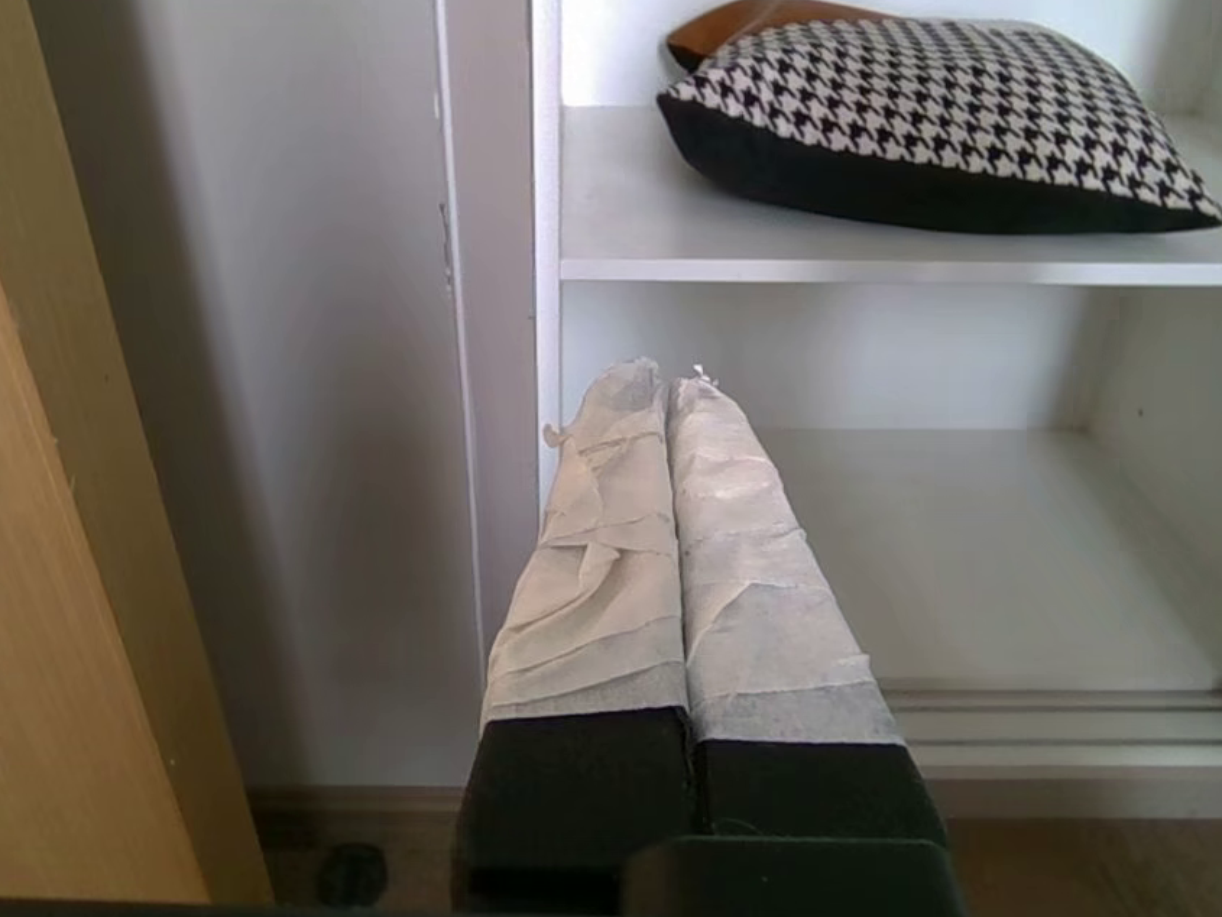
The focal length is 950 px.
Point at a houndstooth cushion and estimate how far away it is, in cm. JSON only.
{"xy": [952, 125], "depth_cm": 70.5}
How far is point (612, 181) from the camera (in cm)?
84.5
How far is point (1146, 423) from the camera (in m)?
1.177
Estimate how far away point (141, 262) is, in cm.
57.6
